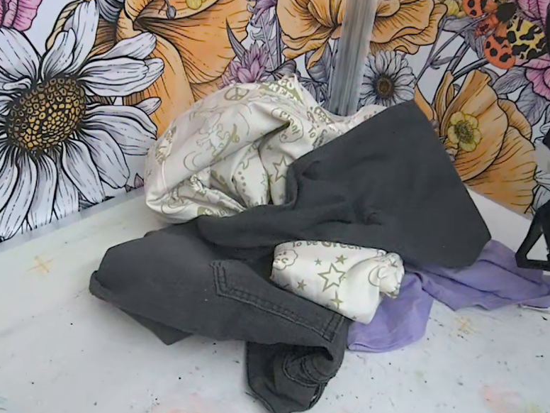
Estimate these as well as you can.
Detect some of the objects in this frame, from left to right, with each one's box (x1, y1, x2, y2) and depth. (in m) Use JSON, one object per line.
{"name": "white star-patterned cloth", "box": [144, 77, 381, 223], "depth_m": 0.516}
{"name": "white star-patterned cloth", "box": [271, 241, 404, 324], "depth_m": 0.442}

